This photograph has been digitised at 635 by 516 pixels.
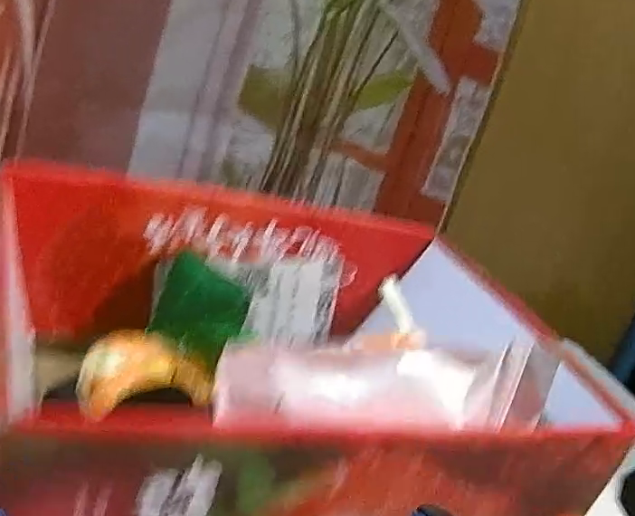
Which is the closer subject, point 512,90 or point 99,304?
point 99,304

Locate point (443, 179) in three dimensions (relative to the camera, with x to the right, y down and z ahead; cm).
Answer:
(15.2, -9.5, 80.3)

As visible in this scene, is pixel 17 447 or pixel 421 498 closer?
pixel 17 447

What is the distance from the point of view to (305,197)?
2.422 ft

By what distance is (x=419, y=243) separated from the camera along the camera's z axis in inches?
19.24

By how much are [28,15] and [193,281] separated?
12.66 inches

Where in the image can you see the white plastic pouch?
(363, 380)

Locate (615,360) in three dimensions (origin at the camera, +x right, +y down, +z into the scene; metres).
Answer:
(0.393, 0.120, 0.817)

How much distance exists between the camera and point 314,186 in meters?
0.737

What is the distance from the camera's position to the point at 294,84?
0.672 m

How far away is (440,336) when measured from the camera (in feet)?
1.448

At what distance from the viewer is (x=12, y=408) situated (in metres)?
0.183

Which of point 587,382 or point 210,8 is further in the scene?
point 210,8

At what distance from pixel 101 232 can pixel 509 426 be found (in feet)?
0.840

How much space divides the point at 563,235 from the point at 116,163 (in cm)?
53.7

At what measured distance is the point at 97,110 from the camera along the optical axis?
600 mm

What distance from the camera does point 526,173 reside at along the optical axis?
800 mm

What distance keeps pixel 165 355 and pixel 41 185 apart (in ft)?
0.446
